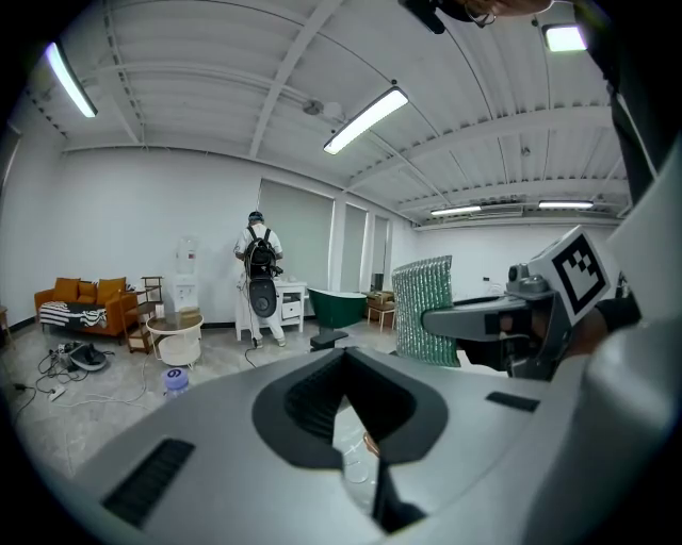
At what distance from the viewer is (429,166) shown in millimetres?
2254

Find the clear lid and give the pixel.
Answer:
(358,447)

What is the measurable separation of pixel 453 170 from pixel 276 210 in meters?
3.244

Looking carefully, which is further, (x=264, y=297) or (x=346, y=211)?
(x=346, y=211)

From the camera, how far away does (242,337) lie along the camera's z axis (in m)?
1.939

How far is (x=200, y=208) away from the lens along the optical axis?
6.071 ft

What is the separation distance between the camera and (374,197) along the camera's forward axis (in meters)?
3.652

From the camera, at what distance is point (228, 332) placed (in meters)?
1.990

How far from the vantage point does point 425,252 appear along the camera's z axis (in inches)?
182.97

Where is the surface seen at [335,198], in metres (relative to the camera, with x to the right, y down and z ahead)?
(-0.120, -1.579, 3.346)

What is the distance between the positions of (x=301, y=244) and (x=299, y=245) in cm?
3.2

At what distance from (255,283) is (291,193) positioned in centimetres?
196.9

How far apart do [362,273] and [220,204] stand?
3.219 metres

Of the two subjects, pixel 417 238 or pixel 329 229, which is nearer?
pixel 329 229

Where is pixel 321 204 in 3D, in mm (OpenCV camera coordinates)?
(-405, -1374, 3214)

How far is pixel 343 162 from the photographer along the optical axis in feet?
8.414

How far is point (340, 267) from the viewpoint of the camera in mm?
3452

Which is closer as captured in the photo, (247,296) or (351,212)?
(247,296)
